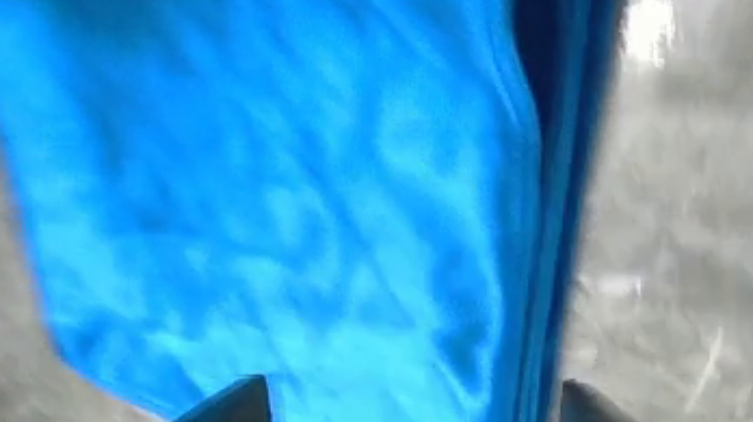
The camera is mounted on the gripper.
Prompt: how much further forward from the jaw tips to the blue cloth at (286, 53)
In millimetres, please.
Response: Approx. 107 millimetres

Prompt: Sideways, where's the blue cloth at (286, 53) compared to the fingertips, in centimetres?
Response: 3.5 centimetres to the left

